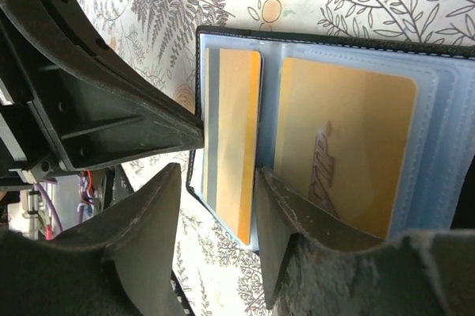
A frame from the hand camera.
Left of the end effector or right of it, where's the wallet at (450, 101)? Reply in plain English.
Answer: The side of the gripper that the wallet at (450, 101) is on is the right.
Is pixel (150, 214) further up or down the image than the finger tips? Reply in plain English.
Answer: In the image, pixel (150, 214) appears further down.
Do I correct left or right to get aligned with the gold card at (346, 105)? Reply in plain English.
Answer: The lateral correction needed for the gold card at (346, 105) is to the right.
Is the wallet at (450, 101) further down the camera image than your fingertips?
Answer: No.
